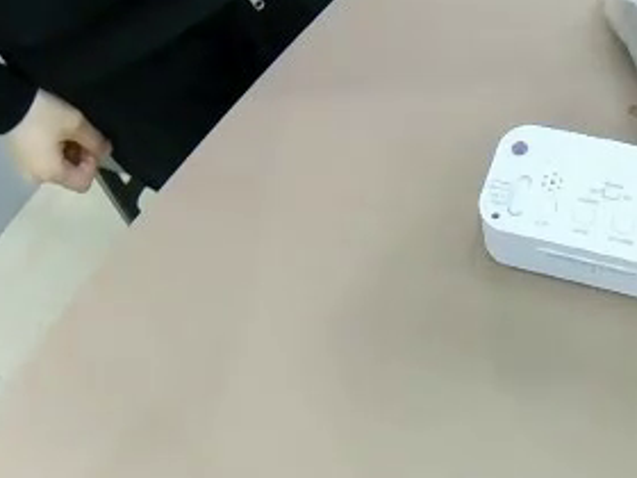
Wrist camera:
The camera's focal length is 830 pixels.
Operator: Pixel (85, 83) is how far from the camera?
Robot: Around 67.9 centimetres
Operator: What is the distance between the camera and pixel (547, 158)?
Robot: Around 43.9 centimetres
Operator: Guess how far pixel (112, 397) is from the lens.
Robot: Around 50.4 centimetres
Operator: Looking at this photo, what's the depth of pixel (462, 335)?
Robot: Around 45.5 centimetres
